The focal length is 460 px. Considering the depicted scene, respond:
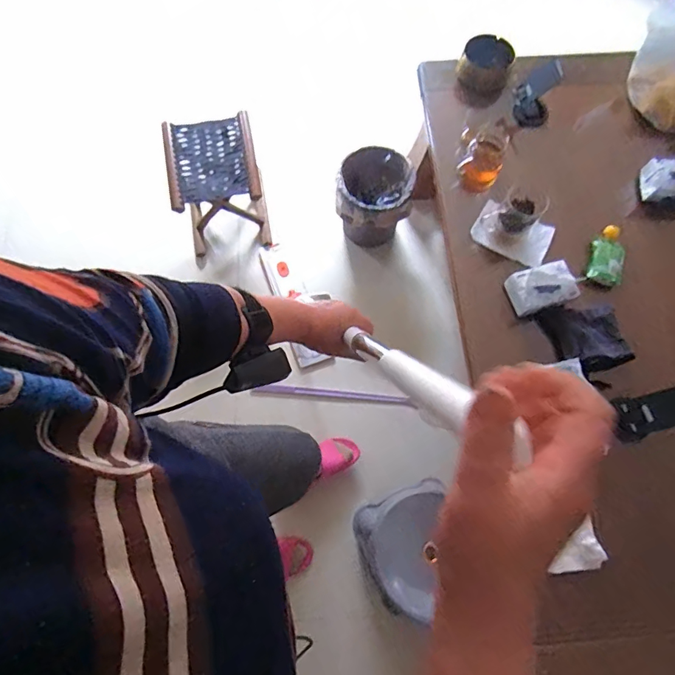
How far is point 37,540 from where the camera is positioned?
158 mm

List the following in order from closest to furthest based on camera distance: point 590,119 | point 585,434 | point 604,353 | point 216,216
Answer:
point 585,434, point 604,353, point 590,119, point 216,216

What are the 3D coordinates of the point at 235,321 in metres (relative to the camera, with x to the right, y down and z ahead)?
(-0.103, -0.016, 0.456)

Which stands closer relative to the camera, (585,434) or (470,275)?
(585,434)

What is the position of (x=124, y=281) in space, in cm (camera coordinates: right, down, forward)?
(-16.1, -4.2, 34.3)

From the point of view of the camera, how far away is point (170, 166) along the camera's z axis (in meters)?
1.362

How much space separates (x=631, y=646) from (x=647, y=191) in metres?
1.029

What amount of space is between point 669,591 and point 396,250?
47.08 inches

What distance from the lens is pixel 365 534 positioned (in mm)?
1218

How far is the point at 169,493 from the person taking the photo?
215mm

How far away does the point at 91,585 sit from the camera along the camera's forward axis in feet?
0.540

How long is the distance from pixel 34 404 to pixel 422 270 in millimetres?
1532

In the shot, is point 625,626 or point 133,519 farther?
point 625,626

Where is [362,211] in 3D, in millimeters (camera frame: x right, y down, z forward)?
(76, -379, 1375)

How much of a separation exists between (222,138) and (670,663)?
1.712 m

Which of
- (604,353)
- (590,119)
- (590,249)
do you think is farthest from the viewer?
(590,119)

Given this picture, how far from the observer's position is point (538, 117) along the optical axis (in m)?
1.182

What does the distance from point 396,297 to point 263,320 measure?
1.194 metres

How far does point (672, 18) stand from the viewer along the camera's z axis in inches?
45.82

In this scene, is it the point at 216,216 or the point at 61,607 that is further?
the point at 216,216

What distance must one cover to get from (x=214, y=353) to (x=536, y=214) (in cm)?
80.3

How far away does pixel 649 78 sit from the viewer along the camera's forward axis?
3.822 ft

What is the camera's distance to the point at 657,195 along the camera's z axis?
42.69 inches
